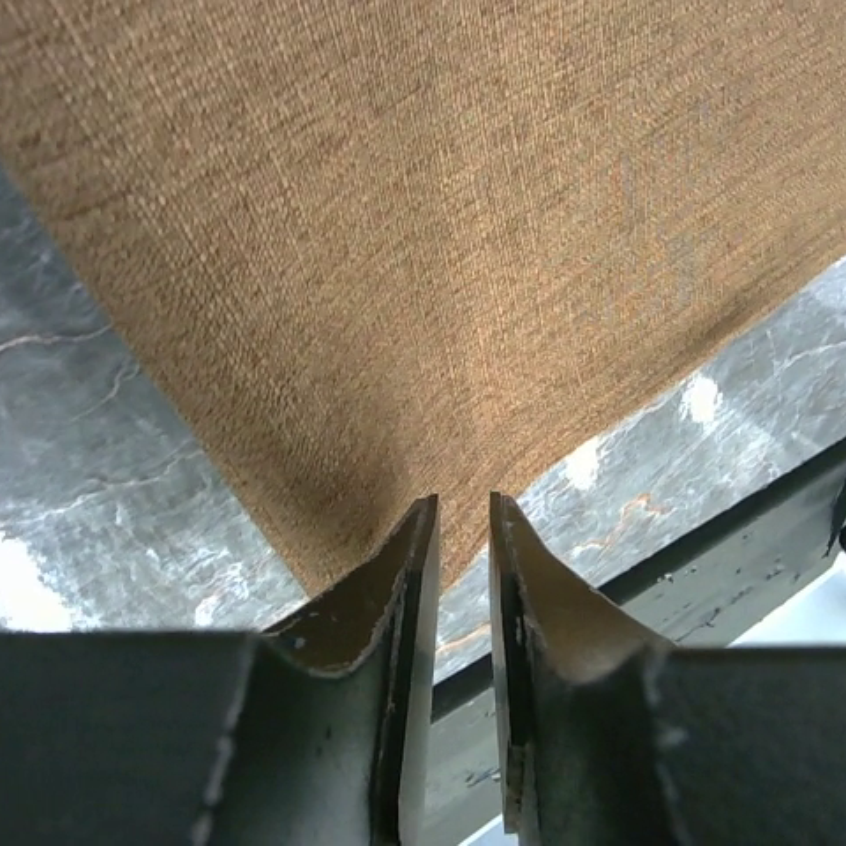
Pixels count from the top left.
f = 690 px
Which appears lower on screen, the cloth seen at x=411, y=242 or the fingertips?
In the picture, the fingertips appear lower than the cloth seen at x=411, y=242.
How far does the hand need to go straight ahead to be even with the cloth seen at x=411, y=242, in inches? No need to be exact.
Roughly 1 inch ahead of the tips.
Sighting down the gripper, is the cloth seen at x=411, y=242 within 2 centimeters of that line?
no
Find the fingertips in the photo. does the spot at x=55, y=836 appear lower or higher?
In the photo, the spot at x=55, y=836 appears lower than the fingertips.
